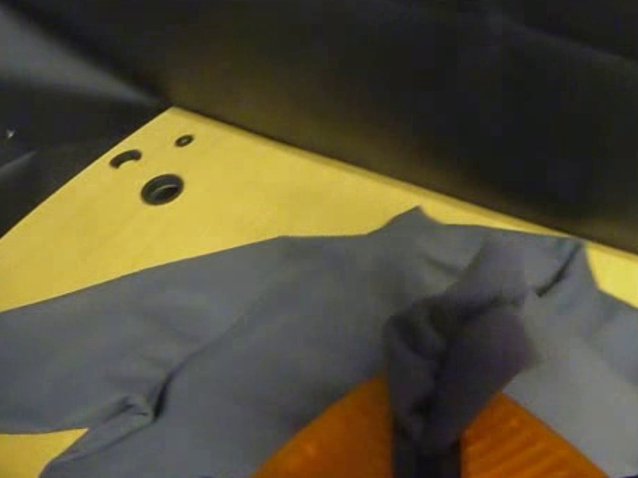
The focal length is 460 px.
Q: The point at 126,454 closer than 10 cm to the lens? Return JSON.
A: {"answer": false}
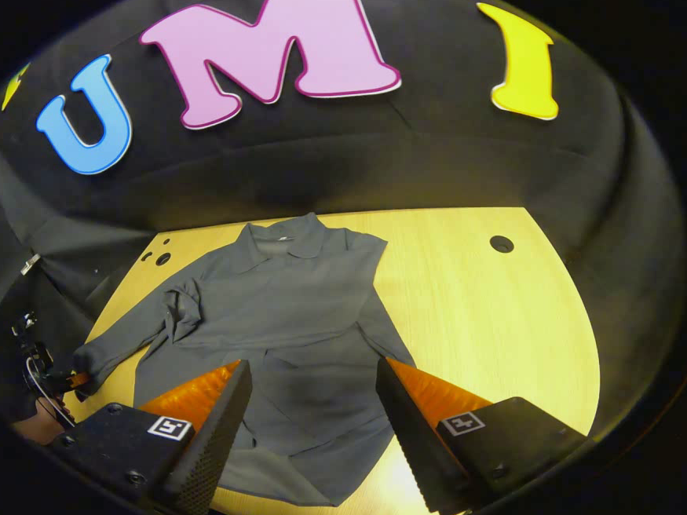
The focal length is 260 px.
Q: The point at 461,261 closer than 30 cm to the lens? Return JSON.
A: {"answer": false}
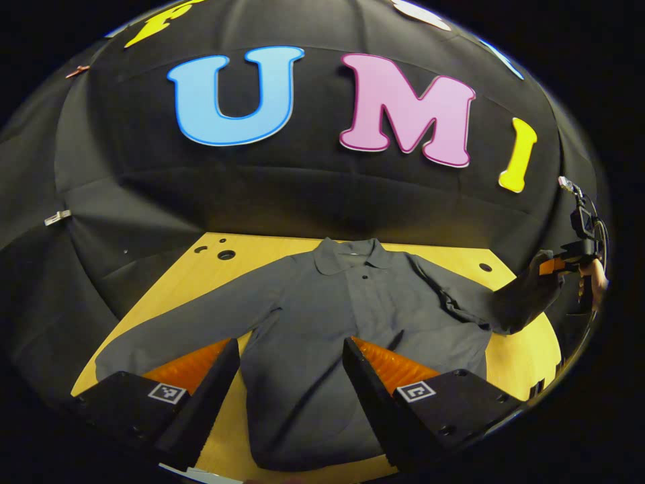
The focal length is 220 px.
Q: The point at 427,277 closer than 30 cm to the lens? Return JSON.
A: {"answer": false}
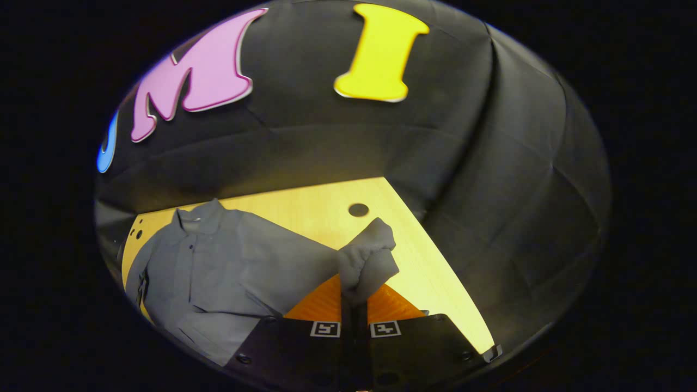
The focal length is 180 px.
Q: The point at 224,163 closer than 64 cm to the lens? Return JSON.
A: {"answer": true}
